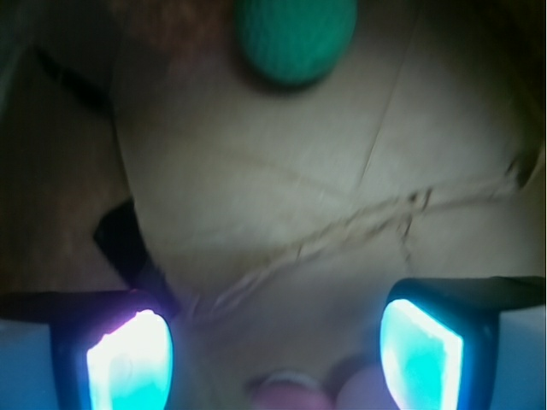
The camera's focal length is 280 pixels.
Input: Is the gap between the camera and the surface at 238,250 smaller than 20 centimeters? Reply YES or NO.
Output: YES.
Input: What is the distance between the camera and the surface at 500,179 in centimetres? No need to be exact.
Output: 12 centimeters.
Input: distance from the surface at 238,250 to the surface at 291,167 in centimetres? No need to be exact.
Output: 4 centimeters.
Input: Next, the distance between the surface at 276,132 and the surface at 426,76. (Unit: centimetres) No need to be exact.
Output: 7 centimeters.
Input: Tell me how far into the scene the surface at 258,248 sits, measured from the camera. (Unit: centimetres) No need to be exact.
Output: 11 centimeters.
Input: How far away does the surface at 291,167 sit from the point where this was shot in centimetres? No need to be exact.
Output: 12 centimeters.
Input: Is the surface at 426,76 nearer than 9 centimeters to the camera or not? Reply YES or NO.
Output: NO.
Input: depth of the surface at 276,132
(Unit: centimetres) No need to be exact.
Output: 12 centimeters.
